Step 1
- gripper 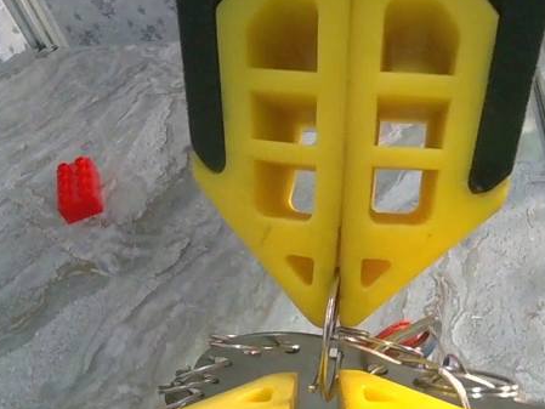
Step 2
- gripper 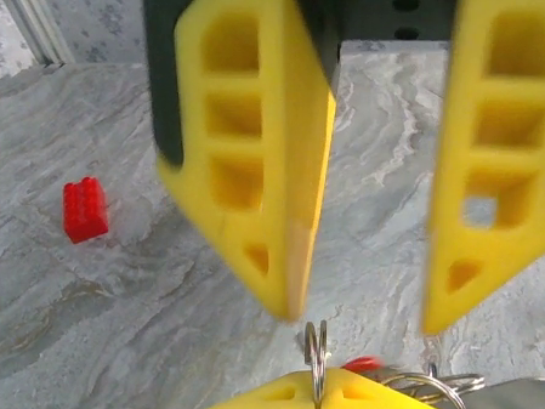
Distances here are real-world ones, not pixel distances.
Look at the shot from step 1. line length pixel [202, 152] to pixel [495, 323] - 25 cm.
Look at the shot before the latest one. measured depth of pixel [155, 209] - 41 cm.
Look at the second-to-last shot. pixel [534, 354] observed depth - 25 cm.
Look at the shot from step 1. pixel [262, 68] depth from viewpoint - 7 cm.
